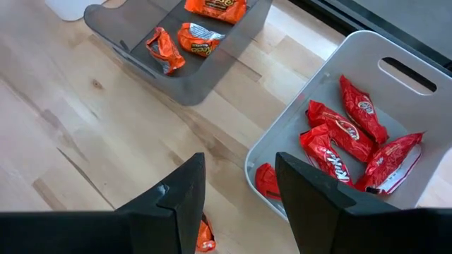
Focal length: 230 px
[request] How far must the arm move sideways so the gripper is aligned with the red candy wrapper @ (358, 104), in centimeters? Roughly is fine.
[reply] From here, 14 cm to the right.
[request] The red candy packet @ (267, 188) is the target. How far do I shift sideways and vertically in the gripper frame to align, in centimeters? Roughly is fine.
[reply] Aligning the claw with the red candy packet @ (267, 188) in the gripper frame takes 3 cm to the right and 8 cm down.
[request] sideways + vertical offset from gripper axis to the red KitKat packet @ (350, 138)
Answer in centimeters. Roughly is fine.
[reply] The gripper should go 13 cm to the right and 4 cm down.
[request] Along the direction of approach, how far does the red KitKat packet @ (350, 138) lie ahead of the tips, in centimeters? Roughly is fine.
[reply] Around 13 cm to go.
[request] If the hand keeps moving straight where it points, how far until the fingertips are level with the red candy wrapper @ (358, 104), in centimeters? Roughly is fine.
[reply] About 15 cm along the axis.
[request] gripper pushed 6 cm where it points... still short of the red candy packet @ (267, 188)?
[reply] yes
